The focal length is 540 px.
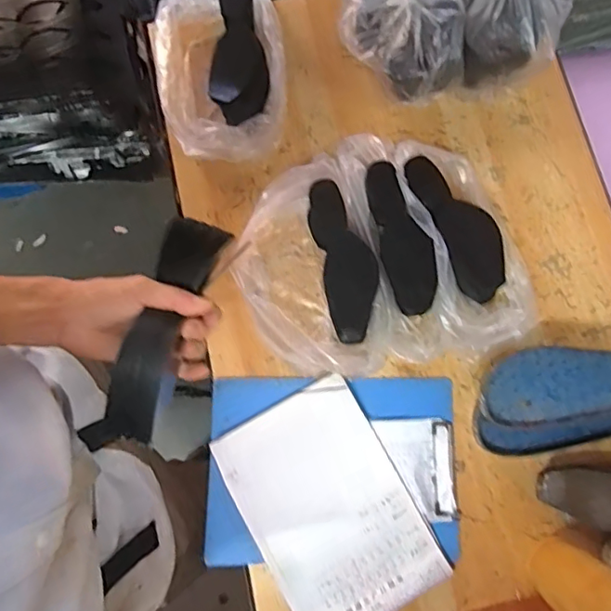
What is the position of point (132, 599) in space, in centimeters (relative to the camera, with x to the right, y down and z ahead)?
(-19.2, 32.7, 64.1)

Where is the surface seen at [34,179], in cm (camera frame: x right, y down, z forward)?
(-70.8, -33.3, 145.2)

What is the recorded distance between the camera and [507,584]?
0.690 meters

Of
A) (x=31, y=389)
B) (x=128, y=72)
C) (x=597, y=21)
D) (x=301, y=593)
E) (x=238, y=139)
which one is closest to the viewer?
(x=31, y=389)

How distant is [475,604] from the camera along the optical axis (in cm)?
69.6

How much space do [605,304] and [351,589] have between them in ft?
1.658

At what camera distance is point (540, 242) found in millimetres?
746

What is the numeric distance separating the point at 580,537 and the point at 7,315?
0.695 m

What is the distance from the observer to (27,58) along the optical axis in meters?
1.256

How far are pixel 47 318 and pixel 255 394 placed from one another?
32.3 cm

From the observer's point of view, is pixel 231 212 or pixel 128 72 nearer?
pixel 231 212

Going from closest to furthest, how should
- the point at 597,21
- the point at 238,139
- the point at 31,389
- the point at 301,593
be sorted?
1. the point at 31,389
2. the point at 301,593
3. the point at 238,139
4. the point at 597,21

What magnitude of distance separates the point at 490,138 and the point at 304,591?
2.194 feet

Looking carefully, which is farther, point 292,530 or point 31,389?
point 292,530

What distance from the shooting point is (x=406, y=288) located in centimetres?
69.7

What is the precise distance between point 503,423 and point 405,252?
0.799 feet

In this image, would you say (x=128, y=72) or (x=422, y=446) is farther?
(x=128, y=72)

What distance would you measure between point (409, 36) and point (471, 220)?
27.0cm

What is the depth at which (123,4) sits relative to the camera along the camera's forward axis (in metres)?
1.356

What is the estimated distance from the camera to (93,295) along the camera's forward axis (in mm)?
476

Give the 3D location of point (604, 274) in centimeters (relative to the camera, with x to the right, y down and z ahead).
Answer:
(42.2, -4.4, 73.9)

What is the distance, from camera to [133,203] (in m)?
1.605

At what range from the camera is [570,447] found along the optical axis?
0.705 metres
